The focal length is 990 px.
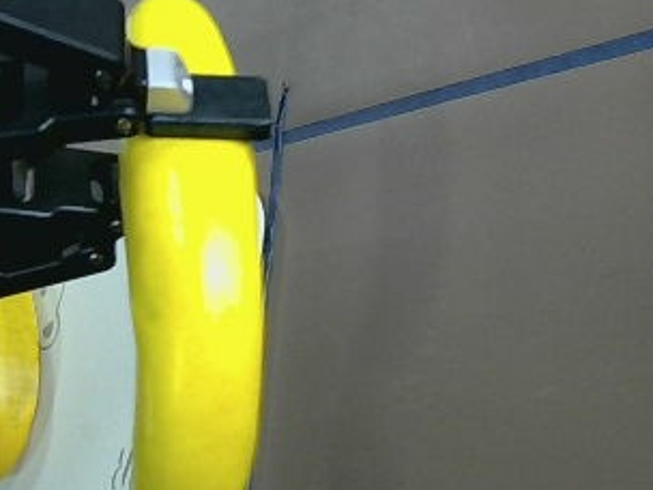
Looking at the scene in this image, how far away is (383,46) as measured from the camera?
61.4cm

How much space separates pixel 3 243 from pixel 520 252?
0.958 feet

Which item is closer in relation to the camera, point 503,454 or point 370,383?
point 503,454

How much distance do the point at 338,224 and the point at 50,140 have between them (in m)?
0.36

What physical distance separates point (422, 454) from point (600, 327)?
124 millimetres

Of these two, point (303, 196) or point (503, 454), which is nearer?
point (503, 454)

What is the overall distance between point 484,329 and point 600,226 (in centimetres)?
8.3

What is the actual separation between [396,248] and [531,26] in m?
0.14

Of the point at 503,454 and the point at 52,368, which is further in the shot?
the point at 52,368

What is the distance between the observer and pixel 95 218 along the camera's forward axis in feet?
0.95

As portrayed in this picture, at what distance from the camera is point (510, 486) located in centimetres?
48.6

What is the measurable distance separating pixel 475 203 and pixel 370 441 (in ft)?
0.48

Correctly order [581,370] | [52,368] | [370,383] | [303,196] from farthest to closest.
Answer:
[52,368]
[303,196]
[370,383]
[581,370]

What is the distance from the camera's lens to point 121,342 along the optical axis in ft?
2.48

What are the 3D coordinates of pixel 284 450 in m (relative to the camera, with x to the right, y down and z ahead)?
(-0.025, 0.124, 0.607)

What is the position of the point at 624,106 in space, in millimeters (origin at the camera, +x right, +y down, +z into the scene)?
(146, -68, 479)

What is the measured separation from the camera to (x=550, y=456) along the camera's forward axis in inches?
18.61

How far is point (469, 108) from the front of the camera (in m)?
0.55

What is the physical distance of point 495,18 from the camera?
550mm

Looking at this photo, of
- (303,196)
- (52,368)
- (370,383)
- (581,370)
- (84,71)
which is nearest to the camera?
(84,71)

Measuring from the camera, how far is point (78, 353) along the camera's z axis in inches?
31.34

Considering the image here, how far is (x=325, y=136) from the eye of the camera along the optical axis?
63.6 cm

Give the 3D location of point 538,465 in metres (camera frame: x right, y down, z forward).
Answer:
(0.101, 0.105, 0.477)
